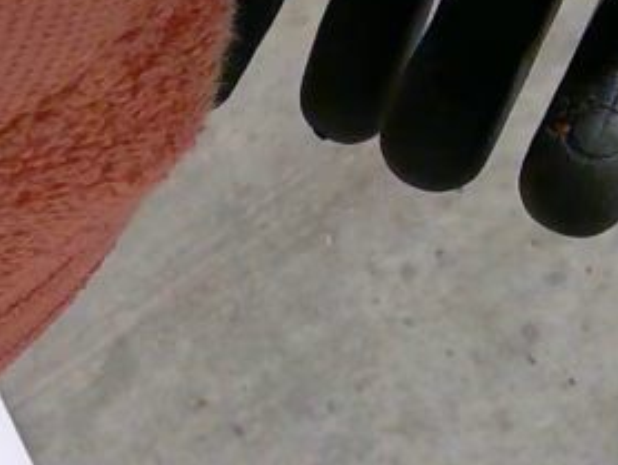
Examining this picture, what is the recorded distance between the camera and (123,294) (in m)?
0.765

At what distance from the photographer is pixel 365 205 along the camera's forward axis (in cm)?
72.5

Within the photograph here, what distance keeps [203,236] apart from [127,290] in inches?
3.22

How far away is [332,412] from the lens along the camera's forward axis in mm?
695

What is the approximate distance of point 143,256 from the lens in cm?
76.9

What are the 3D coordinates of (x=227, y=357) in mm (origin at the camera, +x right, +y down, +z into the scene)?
(-67, 103, 728)

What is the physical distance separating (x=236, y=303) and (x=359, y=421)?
141 mm

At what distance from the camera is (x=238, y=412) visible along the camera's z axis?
2.347 ft

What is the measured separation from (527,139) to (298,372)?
26.3 centimetres

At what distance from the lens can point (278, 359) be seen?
71.6 centimetres

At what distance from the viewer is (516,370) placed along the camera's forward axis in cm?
66.6

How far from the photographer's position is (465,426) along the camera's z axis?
0.667 meters

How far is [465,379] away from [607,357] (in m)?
0.106

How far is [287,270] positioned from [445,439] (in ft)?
0.608

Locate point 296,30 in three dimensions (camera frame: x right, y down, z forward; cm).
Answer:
(-1.1, -18.0, 77.9)

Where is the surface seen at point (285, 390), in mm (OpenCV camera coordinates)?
(-19, 127, 709)

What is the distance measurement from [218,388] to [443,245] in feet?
0.712

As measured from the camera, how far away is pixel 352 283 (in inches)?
28.10
